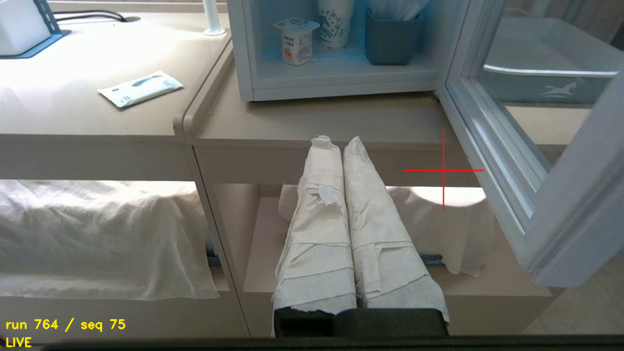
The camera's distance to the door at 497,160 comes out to thirty-five centimetres.
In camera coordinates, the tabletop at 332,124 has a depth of fifty-one centimetres.
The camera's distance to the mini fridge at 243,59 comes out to forty-nine centimetres.
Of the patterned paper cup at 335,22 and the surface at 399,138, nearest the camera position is the surface at 399,138.
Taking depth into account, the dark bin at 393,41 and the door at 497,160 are twenty-eight centimetres apart.
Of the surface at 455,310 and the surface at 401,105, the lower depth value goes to the surface at 401,105.
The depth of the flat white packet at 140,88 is fifty-eight centimetres.
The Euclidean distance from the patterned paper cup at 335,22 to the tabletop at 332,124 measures twenty-one centimetres.
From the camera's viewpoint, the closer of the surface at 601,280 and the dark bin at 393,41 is the dark bin at 393,41.
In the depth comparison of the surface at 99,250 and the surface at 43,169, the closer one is the surface at 43,169.
